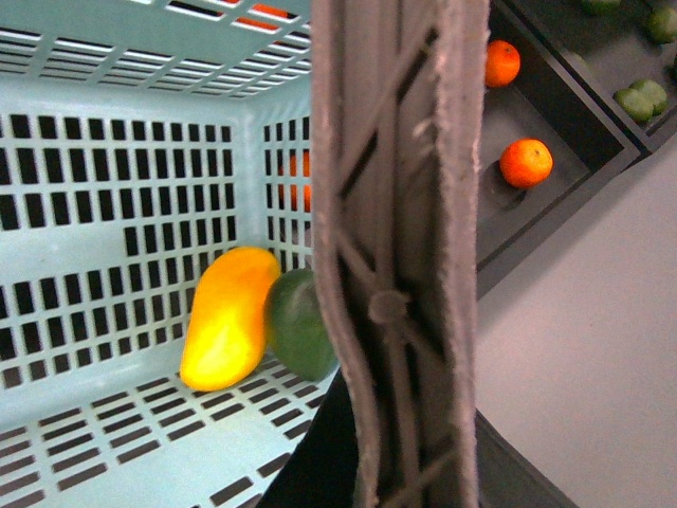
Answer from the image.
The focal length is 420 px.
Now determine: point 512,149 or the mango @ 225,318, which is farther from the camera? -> Farther: point 512,149
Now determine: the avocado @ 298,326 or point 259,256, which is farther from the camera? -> Farther: point 259,256
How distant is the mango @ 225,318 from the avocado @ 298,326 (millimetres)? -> They're about 53 millimetres apart.
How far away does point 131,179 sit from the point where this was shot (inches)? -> I'd say 11.4 inches.
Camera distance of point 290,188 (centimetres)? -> It's roughly 31.2 centimetres from the lens.
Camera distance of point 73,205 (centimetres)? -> It's about 27.0 centimetres away.
